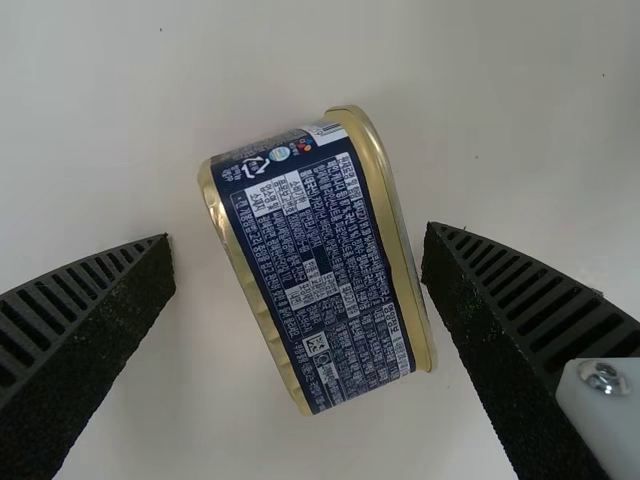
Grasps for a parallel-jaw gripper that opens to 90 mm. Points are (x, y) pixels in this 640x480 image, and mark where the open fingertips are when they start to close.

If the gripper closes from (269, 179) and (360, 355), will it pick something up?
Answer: No

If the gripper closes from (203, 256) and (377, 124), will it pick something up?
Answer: Yes

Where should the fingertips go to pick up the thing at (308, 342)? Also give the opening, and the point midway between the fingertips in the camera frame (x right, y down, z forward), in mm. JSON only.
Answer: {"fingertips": [[196, 302], [416, 206]], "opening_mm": 89, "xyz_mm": [-3, 5, 145]}

